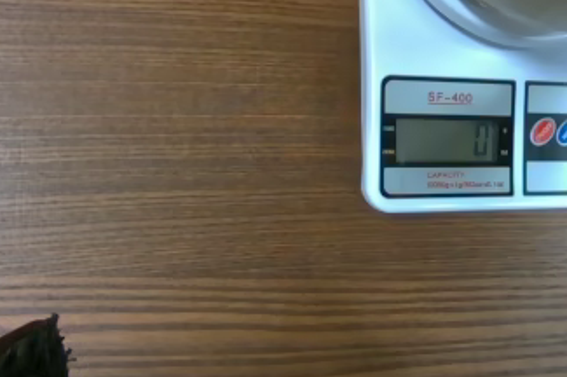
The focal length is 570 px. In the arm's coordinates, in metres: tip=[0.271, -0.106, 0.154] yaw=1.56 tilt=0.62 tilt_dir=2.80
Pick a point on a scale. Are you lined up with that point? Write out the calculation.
Scale: at (505, 100)
Where the gripper would land, going straight down: (255, 272)
Offset right in the picture ~ 0.114 m
Offset up in the picture ~ 0.081 m
Picture right, in the arm's axes = (cos(yaw), sin(yaw)) = (cos(1.56), sin(1.56)) = (0.011, 1.000)
Picture up, in the arm's axes = (-sin(yaw), cos(yaw)) = (-1.000, 0.011)
Move = offset right * picture right + offset up * picture up = 0.114 * (0.011, 1.000) + 0.081 * (-1.000, 0.011) = (-0.080, 0.115) m
Target = tip + move = (0.271, -0.106) + (-0.080, 0.115) = (0.191, 0.009) m
Length of the move = sqrt((-0.080)**2 + 0.115**2) = 0.140 m
Lined up (within 0.02 m)? 0.140 >= 0.02, so no
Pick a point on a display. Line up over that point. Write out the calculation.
Display: at (431, 138)
Where the gripper would land, going straight down: (255, 272)
Offset right in the picture ~ 0.077 m
Offset up in the picture ~ 0.062 m
Picture right, in the arm's axes = (cos(yaw), sin(yaw)) = (cos(1.56), sin(1.56)) = (0.011, 1.000)
Picture up, in the arm's axes = (-sin(yaw), cos(yaw)) = (-1.000, 0.011)
Move = offset right * picture right + offset up * picture up = 0.077 * (0.011, 1.000) + 0.062 * (-1.000, 0.011) = (-0.061, 0.078) m
Target = tip + move = (0.271, -0.106) + (-0.061, 0.078) = (0.210, -0.028) m
Length of the move = sqrt((-0.061)**2 + 0.078**2) = 0.099 m
Already lined up (within 0.02 m)? 0.099 >= 0.02, so no
